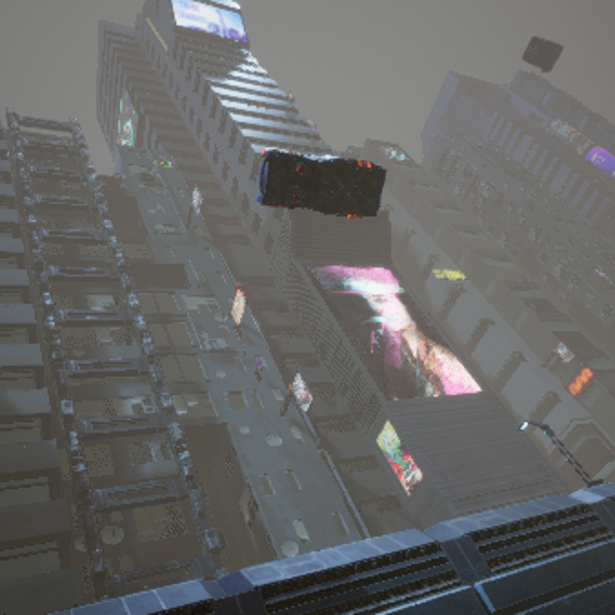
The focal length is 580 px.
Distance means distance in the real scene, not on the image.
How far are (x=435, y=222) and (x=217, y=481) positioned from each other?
53707 mm

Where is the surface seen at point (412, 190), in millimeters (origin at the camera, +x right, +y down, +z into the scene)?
(14355, -15328, 82061)

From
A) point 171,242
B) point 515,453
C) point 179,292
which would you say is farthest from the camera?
point 171,242

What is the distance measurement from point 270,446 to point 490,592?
19543mm

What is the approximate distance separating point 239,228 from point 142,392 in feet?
78.8

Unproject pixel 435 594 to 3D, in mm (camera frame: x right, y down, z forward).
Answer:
(3003, 6692, 12642)

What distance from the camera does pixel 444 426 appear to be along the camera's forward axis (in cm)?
3455

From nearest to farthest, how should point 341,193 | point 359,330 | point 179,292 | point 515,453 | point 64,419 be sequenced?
point 341,193 < point 64,419 < point 515,453 < point 179,292 < point 359,330

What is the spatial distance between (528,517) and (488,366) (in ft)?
166

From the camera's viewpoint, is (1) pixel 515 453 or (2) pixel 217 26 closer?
(1) pixel 515 453

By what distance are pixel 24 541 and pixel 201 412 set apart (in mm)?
12697

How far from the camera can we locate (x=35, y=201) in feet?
131

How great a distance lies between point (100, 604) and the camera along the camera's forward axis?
10.9m

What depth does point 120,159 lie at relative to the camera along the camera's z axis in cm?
5292

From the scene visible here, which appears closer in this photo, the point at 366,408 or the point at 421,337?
the point at 366,408

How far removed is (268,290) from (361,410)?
548 inches

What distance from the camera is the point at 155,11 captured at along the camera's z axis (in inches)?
3013

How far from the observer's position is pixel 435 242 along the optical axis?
77447 millimetres

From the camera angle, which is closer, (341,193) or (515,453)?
(341,193)

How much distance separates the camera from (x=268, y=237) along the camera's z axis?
1930 inches

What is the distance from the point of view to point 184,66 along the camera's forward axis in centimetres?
6717

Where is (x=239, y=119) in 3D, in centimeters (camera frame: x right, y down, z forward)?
(-602, -1643, 5590)

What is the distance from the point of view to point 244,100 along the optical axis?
200 ft
